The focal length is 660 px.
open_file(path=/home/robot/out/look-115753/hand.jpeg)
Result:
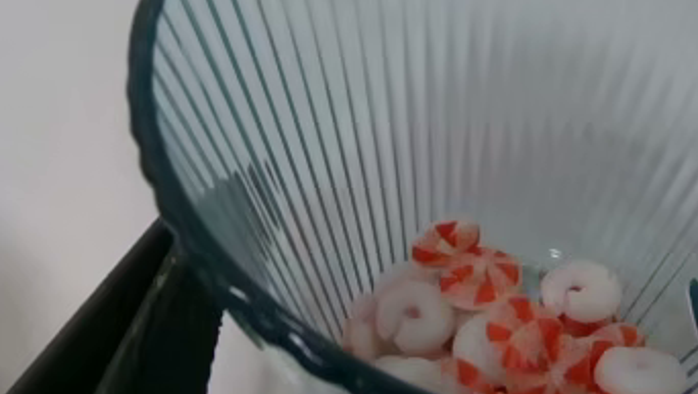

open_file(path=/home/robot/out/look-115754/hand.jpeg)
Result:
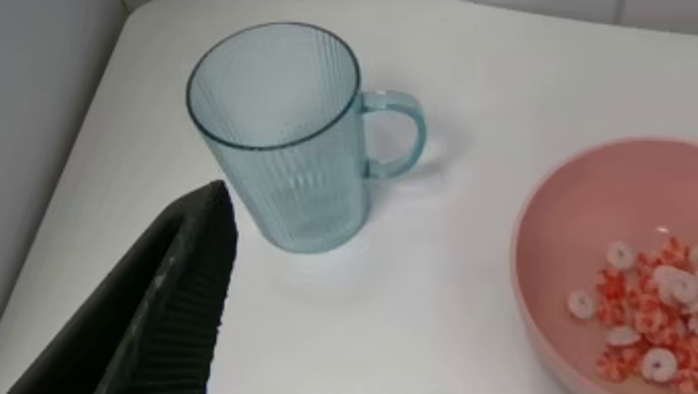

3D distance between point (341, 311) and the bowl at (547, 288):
116mm
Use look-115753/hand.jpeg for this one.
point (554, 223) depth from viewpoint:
152mm
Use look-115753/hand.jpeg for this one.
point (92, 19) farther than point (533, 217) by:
83mm
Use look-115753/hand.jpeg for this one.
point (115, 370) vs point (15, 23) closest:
point (115, 370)
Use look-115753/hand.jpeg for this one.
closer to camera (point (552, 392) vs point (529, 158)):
point (552, 392)
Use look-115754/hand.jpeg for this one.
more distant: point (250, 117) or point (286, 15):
point (286, 15)
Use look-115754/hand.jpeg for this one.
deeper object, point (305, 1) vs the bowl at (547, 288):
point (305, 1)
